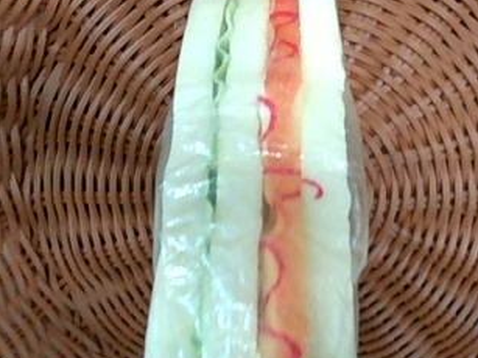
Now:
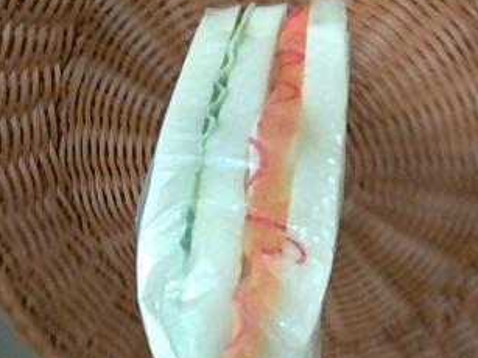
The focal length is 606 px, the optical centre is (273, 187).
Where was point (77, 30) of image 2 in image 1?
[50, 36]
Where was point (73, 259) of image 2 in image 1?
[38, 320]
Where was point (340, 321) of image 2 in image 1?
out of view
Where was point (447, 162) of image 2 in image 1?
out of view
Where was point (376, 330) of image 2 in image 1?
out of view
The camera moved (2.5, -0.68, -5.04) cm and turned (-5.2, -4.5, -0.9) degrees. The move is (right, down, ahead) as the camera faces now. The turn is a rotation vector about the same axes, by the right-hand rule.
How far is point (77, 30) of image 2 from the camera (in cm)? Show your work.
In image 1: (50, 36)
Lens distortion: small
With the camera's turn undone = (50, 36) rotated by (5.2, 4.5, 0.9) degrees = (100, -22)
Disparity in y = -22 - 30 = -52 px
Pixels from centre = -22 - 187 = -209 px
Depth = (focal length * move down - pixels from centre * move ahead) / disparity = (606 * (-0.68) - (-209) * (-5.04)) / (-52) = (-412.08 - 1053.36) / (-52) = -1465.44 / (-52) = 28.2 cm
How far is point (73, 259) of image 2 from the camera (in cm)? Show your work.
In image 1: (38, 320)
Lens distortion: small
With the camera's turn undone = (38, 320) rotated by (5.2, 4.5, 0.9) degrees = (93, 257)
Disparity in x = 93 - 73 = 20 px
Pixels from centre = 93 - 273 = -180 px
Depth = (focal length * move right - pixels from centre * move ahead) / disparity = (606 * 2.5 - (-180) * (-5.04)) / 20 = (1515 - 907.2) / 20 = 607.8 / 20 = 30.4 cm
